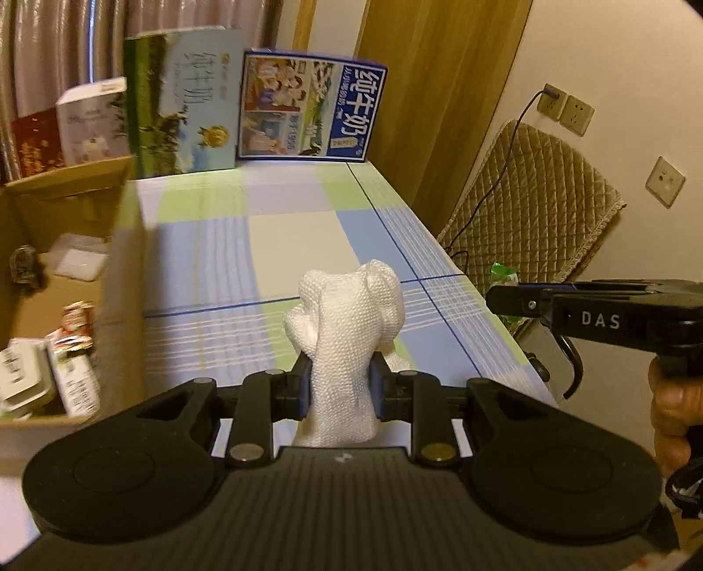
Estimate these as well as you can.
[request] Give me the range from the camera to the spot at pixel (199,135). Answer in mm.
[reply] 509
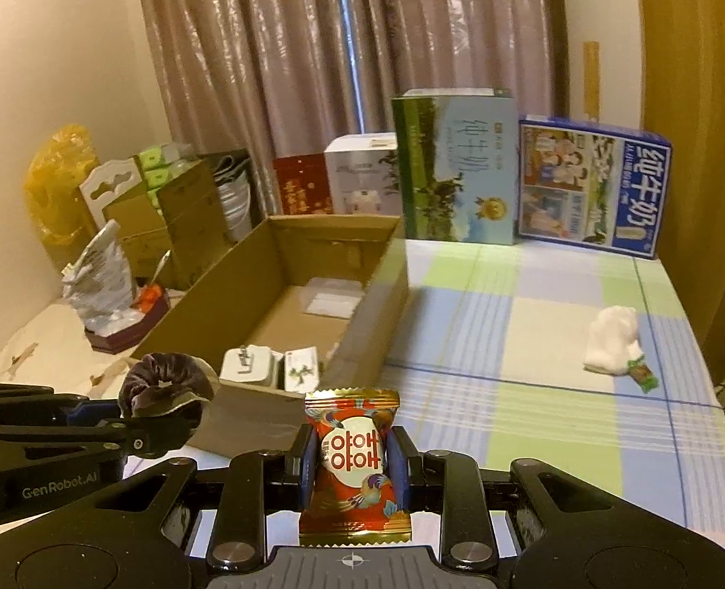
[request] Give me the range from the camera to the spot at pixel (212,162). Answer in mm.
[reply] 1575
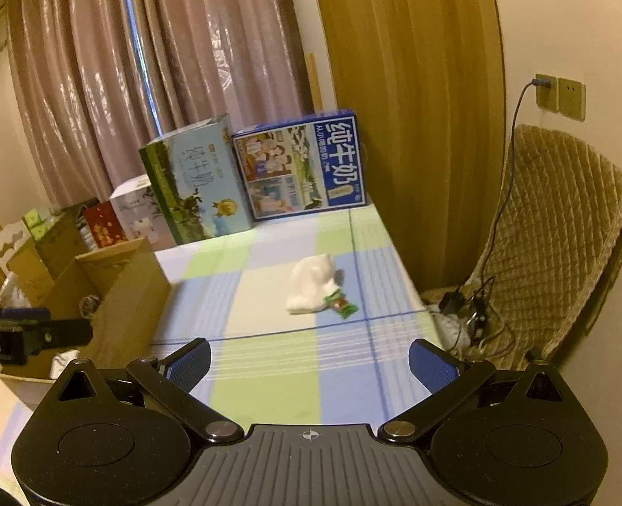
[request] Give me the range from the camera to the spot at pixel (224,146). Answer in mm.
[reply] 611
